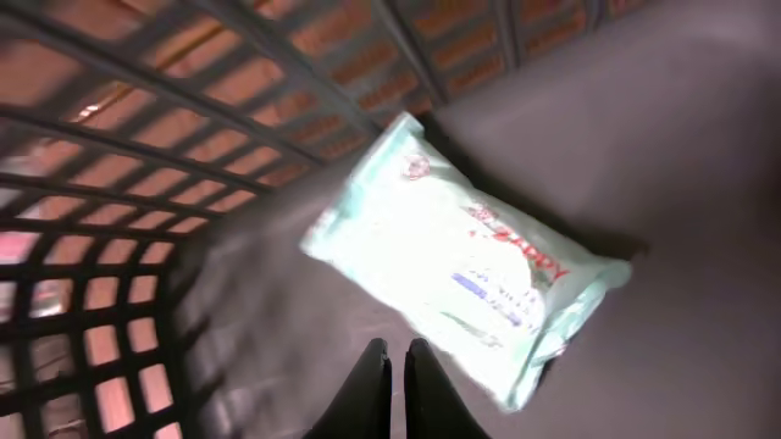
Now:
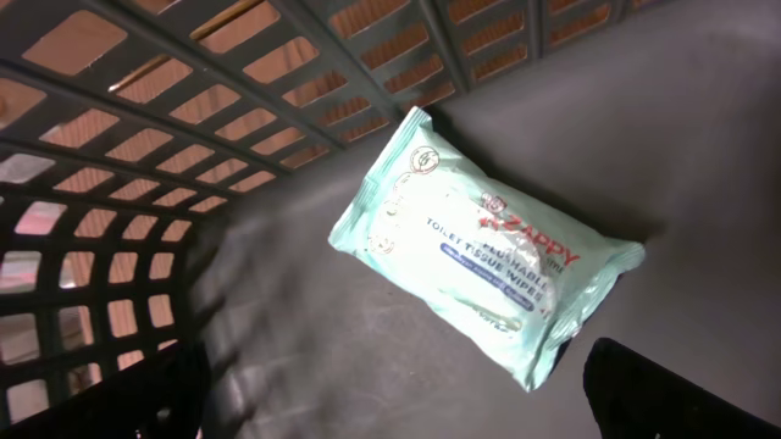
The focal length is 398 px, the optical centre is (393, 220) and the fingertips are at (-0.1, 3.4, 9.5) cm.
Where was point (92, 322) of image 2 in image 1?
[71, 350]
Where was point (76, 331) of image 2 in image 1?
[52, 360]
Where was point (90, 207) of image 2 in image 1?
[65, 234]
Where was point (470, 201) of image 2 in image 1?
[460, 211]
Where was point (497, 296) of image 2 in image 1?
[484, 310]
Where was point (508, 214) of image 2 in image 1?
[498, 224]
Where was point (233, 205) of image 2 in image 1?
[214, 225]
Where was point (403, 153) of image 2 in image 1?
[392, 159]
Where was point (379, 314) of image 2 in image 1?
[365, 334]
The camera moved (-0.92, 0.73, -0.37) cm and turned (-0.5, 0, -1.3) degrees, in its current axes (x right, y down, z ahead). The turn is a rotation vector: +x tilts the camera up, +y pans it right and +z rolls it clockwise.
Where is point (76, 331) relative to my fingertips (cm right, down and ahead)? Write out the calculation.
In image 1: (52, 360)
Lens distortion: small
Without the rotation = (52, 360) rotated by (0.5, 0, 1.3) degrees = (50, 348)
Shift in x = 50 − 76 = -26 px
Pixels from centre = 50 − 393 = -343 px
Depth = (focal length × move right − pixels from centre × move ahead) ÷ shift = (398 × (-0.92) − (-343) × (-0.37)) ÷ (-26) = (-366.16 − 126.91) ÷ (-26) = -493.07 ÷ (-26) = 19.0 cm
Right of the camera ≈ -15.4 cm
Down from the camera ≈ 5.4 cm
From the fingertips = (right, down, depth) − fingertips = (-15.4, 5.4, 19.0) − (-0.1, 3.4, 9.5) = (-15.3, 2.0, 9.5) cm
Would the fingertips close on that exact spot? no
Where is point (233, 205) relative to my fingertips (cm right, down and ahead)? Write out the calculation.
In image 1: (214, 225)
Lens distortion: small
Without the rotation = (214, 225) rotated by (0.5, 0, 1.3) degrees = (214, 217)
Shift in x = 214 − 233 = -19 px
Pixels from centre = 214 − 393 = -179 px
Depth = (focal length × move right − pixels from centre × move ahead) ÷ shift = (398 × (-0.92) − (-179) × (-0.37)) ÷ (-19) = (-366.16 − 66.23) ÷ (-19) = -432.39 ÷ (-19) = 22.8 cm
Right of the camera = (x − centre x) × depth ÷ focal length = (233 − 393) × 22.8 ÷ 398 = -9.2 cm
Down from the camera = (y − centre y) × depth ÷ focal length = (205 − 220) × 22.8 ÷ 398 = -0.9 cm
From the fingertips = (right, down, depth) − fingertips = (-9.2, -0.9, 22.8) − (-0.1, 3.4, 9.5) = (-9.1, -4.3, 13.3) cm
Would the fingertips close on that exact spot? no
